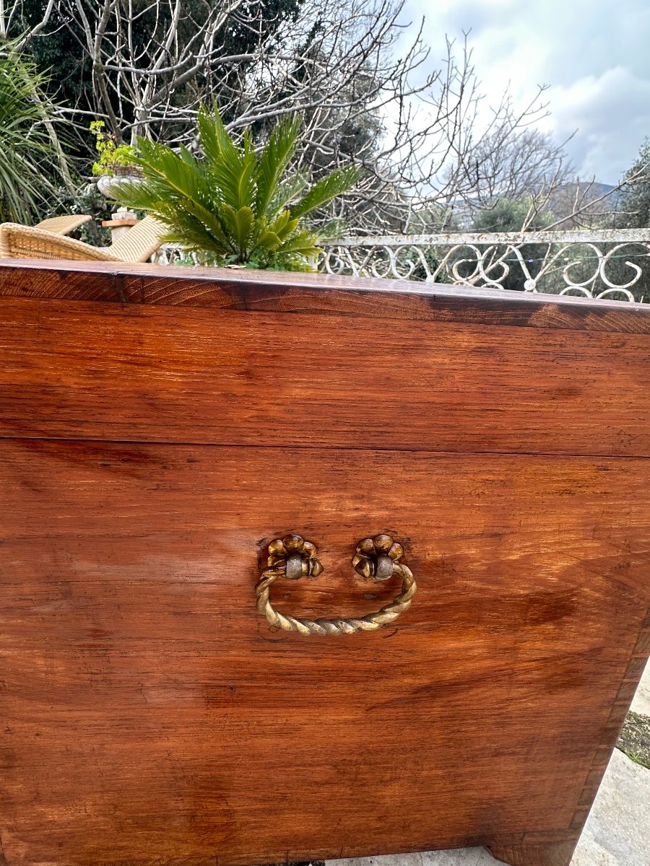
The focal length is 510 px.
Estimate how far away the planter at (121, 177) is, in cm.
365.2
